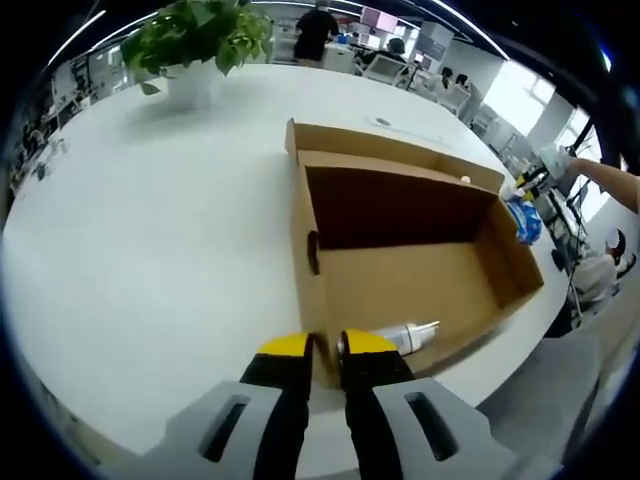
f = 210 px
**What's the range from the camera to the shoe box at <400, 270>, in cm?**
22.9 cm

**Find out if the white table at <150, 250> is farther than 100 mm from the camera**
yep

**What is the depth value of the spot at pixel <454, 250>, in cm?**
27.0 cm

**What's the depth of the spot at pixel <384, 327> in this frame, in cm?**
18.7 cm

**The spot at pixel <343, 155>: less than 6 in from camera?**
nope

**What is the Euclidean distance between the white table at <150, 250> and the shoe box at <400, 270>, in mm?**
286 mm

